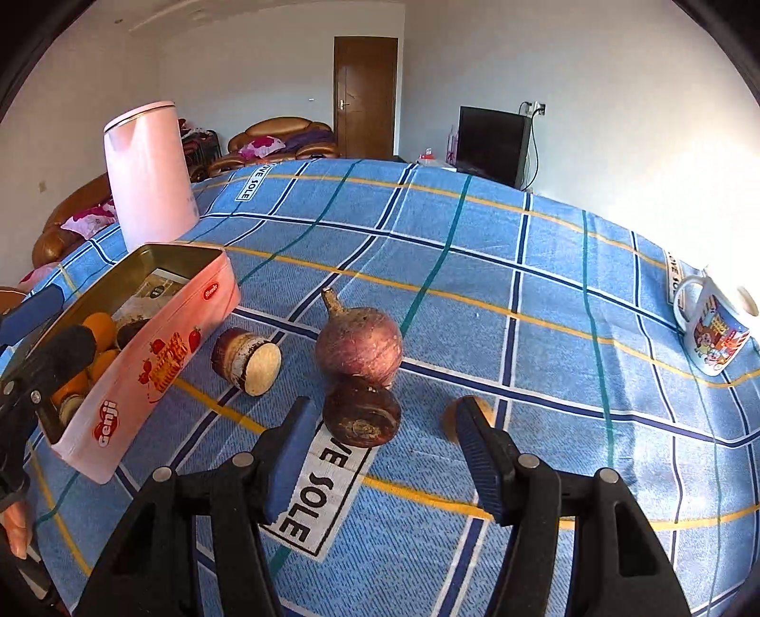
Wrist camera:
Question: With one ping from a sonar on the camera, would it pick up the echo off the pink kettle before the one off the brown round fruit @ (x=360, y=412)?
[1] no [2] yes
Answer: 1

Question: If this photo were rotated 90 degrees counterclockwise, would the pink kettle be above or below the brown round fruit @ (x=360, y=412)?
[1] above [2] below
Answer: 2

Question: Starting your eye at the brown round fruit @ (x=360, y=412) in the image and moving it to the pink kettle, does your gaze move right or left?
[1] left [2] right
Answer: 1

